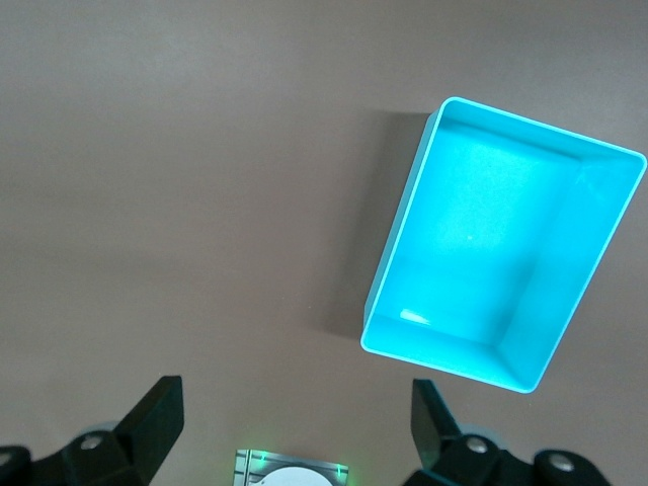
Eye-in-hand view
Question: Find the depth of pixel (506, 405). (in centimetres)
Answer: That's 62.9 centimetres.

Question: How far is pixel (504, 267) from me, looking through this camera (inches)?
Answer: Pixel (504, 267) sits about 22.3 inches away.

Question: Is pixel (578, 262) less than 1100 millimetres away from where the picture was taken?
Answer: yes

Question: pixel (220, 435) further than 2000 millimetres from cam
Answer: no

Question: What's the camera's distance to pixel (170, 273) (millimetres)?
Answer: Maybe 590 millimetres.

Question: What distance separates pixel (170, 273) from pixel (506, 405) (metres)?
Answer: The distance is about 0.571 metres.

